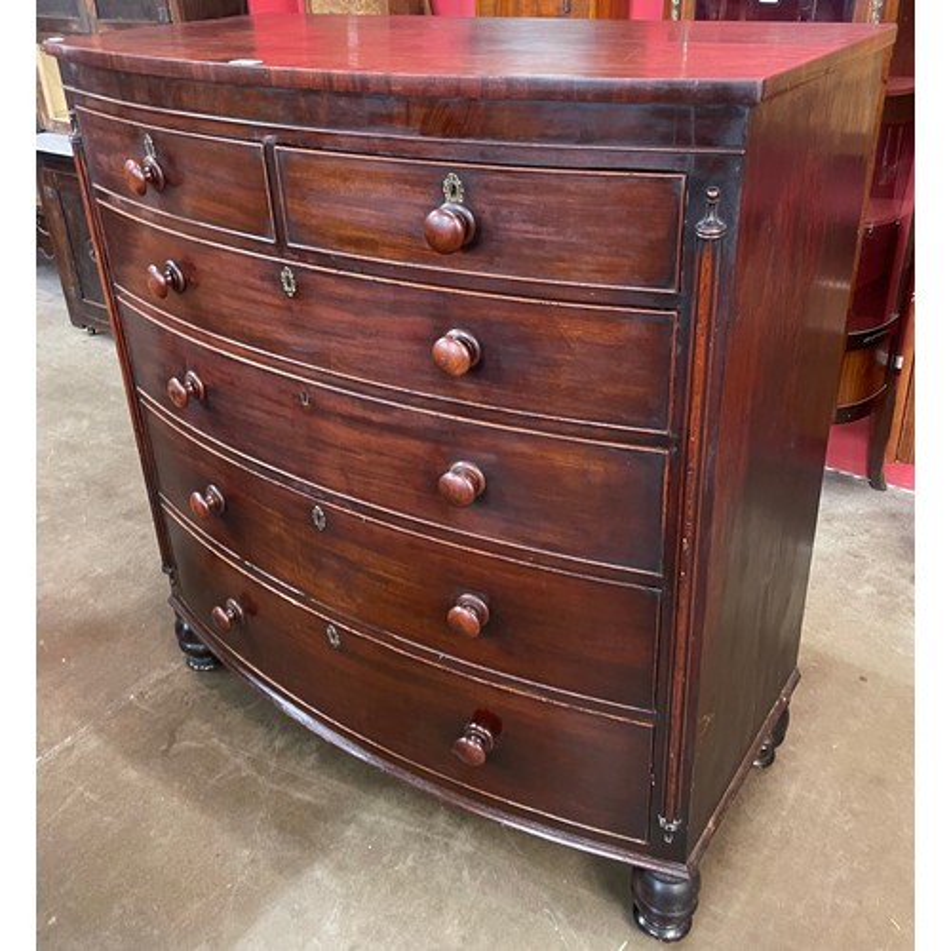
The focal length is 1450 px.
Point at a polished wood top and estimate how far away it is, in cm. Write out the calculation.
Location: (489, 54)
Endpoints: (50, 48), (889, 42)
Apparent span = sqrt((889 - 50)^2 + (48 - 42)^2) = 839 px
Physical span: about 117.2 cm
Depth = focal length * physical span / apparent span = 1450 * 117.2 / 839 = 202.6 cm
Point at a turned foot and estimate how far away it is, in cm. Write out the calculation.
Location: (664, 902)
Endpoints: (645, 870), (683, 934)
Apparent span = sqrt((683 - 645)^2 + (934 - 870)^2) = 74 px
Physical span: about 11.8 cm
Depth = focal length * physical span / apparent span = 1450 * 11.8 / 74 = 231.2 cm
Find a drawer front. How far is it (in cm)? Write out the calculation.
Location: (409, 333)
Endpoints: (113, 265), (666, 385)
Apparent span = sqrt((666 - 113)^2 + (385 - 265)^2) = 566 px
Physical span: about 77.9 cm
Depth = focal length * physical span / apparent span = 1450 * 77.9 / 566 = 199.6 cm
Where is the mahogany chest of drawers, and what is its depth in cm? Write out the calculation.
Location: (489, 383)
Endpoints: (329, 18), (687, 923)
Apparent span = sqrt((687 - 329)^2 + (923 - 18)^2) = 973 px
Physical span: about 139.7 cm
Depth = focal length * physical span / apparent span = 1450 * 139.7 / 973 = 208.2 cm
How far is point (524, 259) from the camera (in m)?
1.869
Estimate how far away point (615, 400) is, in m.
1.898
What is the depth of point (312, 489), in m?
2.293
